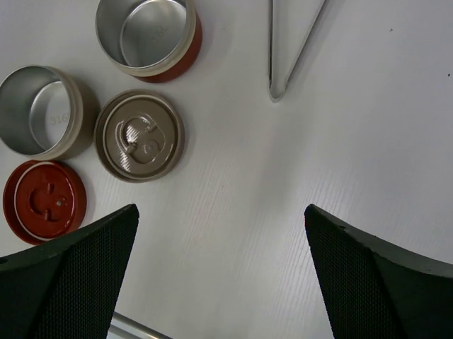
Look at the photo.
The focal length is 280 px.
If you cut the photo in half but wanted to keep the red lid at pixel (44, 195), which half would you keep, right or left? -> left
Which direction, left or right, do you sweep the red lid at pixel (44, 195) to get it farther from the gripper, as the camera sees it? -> left
